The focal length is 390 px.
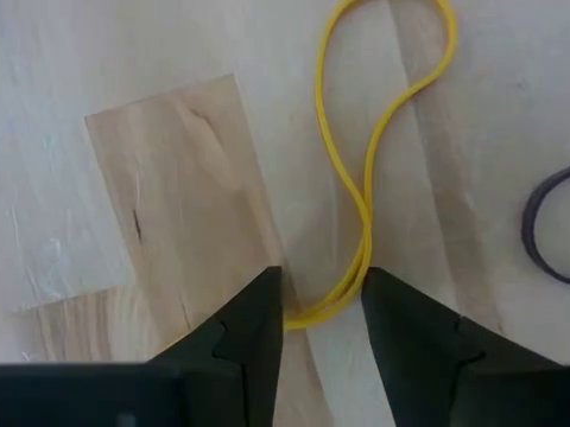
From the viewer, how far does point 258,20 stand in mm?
73

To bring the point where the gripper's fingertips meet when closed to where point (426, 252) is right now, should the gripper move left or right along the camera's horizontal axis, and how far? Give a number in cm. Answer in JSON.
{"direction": "right", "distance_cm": 1.8}

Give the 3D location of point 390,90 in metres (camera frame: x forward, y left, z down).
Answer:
(0.075, -0.020, -0.024)

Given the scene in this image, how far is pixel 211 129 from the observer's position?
7.8 cm

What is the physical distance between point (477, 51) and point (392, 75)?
0.054 feet

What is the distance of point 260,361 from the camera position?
2.69 inches

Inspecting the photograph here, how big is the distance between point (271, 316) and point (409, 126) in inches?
1.83

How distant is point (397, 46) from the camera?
73 mm

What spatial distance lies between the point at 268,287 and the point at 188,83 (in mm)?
45

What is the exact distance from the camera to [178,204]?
82mm

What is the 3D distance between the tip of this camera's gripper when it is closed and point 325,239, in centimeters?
3.1

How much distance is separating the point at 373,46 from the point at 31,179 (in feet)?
0.250

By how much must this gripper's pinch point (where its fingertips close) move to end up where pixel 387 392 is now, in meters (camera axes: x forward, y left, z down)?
(-0.022, -0.012, 0.021)

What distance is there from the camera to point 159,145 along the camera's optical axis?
0.261 feet

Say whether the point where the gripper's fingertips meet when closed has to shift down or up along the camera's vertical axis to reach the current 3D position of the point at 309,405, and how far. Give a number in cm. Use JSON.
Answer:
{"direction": "down", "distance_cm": 2.6}

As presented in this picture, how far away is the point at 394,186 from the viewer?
0.079m

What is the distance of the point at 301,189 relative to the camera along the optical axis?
80mm

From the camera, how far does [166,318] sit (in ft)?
0.289

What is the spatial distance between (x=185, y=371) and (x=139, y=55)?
6.4 centimetres

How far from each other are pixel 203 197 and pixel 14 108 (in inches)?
1.69

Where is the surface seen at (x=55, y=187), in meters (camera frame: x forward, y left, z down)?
(0.083, 0.049, -0.005)

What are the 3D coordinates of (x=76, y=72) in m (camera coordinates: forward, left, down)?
(0.077, 0.042, -0.028)
